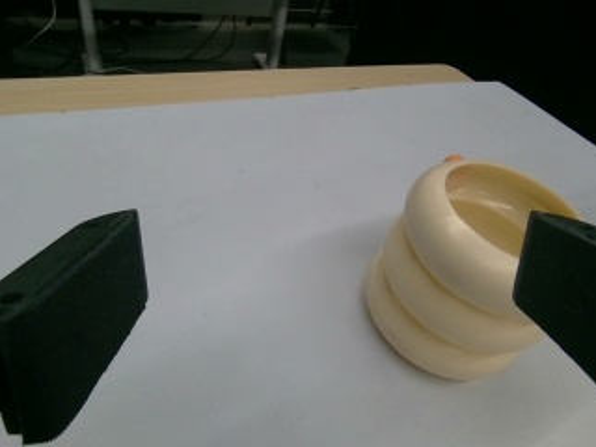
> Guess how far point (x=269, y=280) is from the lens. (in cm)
27
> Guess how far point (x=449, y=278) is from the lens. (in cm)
19
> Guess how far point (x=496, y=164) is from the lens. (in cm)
24
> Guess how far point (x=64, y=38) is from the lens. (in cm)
164
